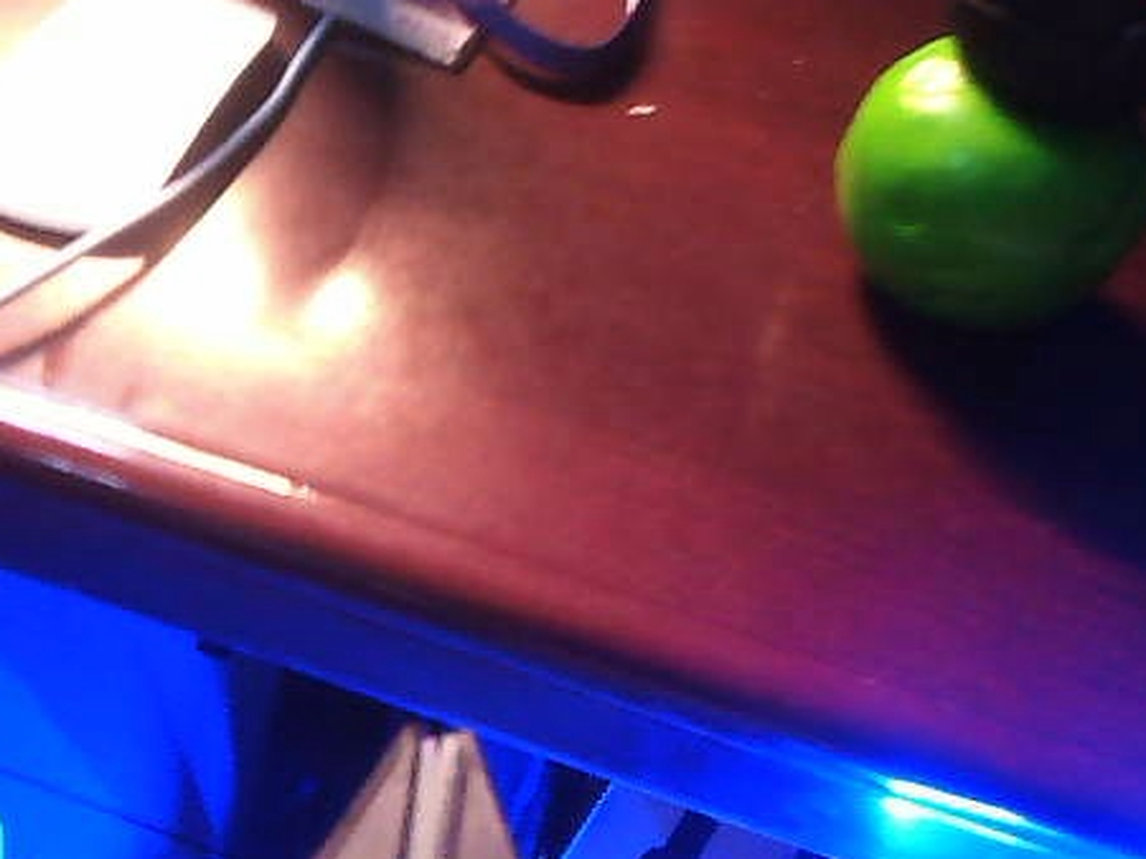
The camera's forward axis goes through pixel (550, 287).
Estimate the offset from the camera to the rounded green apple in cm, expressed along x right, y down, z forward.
11.1, -1.8, 29.1
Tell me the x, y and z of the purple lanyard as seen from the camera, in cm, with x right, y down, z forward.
-0.1, -7.7, 38.4
